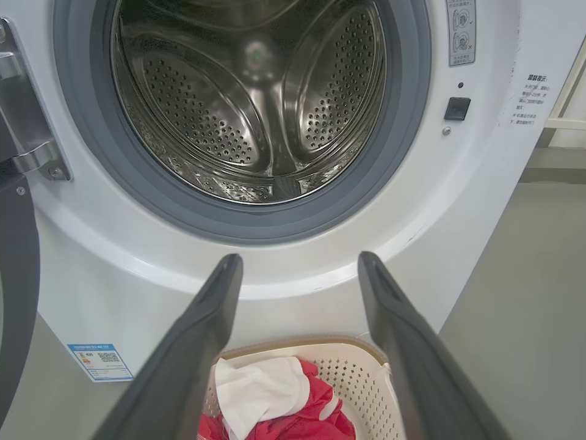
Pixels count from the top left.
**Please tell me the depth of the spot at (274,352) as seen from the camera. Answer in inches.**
About 17.4 in

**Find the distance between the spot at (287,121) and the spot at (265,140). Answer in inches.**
About 2.5 in

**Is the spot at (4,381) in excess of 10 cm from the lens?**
Yep

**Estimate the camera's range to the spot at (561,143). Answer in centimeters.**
About 143.9 cm

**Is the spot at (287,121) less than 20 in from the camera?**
Nope

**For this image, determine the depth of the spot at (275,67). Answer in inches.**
About 24.3 in

